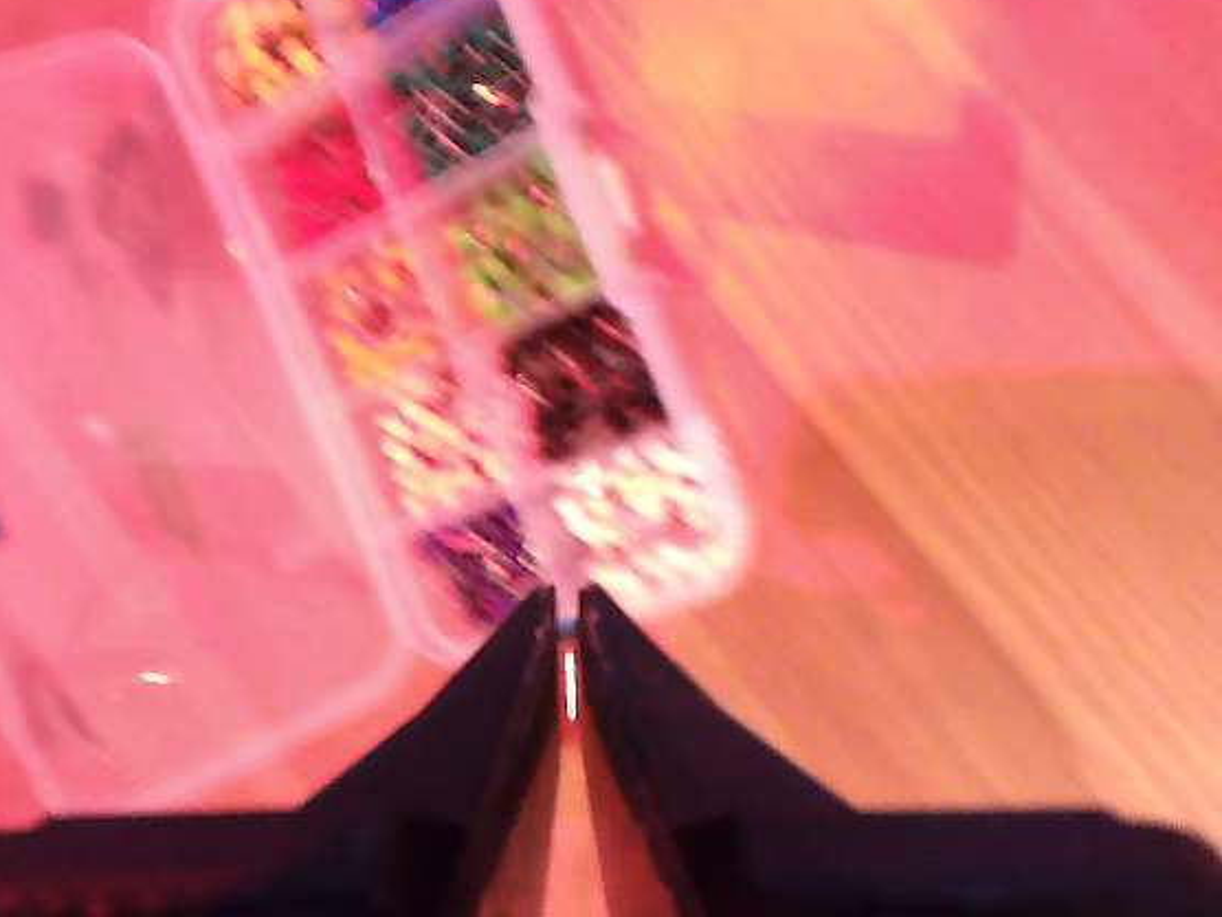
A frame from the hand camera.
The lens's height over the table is 162 mm.
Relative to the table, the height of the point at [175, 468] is 0 mm.
